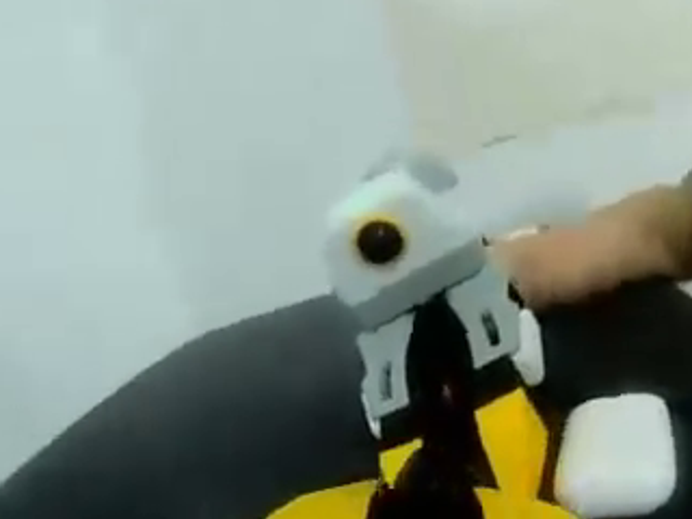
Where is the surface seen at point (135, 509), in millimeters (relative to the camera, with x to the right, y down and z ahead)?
(-148, 160, 249)

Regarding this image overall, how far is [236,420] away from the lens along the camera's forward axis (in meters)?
0.347

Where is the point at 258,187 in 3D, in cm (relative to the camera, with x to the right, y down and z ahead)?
(-14.8, -12.0, 75.3)

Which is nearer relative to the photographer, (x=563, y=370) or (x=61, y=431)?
(x=563, y=370)

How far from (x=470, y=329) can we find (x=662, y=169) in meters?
0.659

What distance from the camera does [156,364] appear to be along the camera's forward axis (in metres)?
0.724

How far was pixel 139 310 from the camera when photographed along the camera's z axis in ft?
2.377

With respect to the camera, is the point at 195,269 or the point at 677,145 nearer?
the point at 677,145

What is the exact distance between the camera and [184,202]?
780 millimetres

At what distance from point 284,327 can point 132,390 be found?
0.817ft

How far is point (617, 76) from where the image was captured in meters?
0.608

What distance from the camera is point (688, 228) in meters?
0.275

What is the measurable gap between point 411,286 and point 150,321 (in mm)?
644

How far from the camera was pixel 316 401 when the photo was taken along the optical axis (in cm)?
33.1

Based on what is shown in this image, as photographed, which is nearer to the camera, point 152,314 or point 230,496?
point 230,496

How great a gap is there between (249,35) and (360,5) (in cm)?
18.9

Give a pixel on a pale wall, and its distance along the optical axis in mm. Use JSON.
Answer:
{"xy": [68, 91], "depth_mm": 635}

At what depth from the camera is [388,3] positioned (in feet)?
2.130

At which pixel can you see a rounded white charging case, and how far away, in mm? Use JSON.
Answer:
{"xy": [615, 455], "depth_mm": 127}
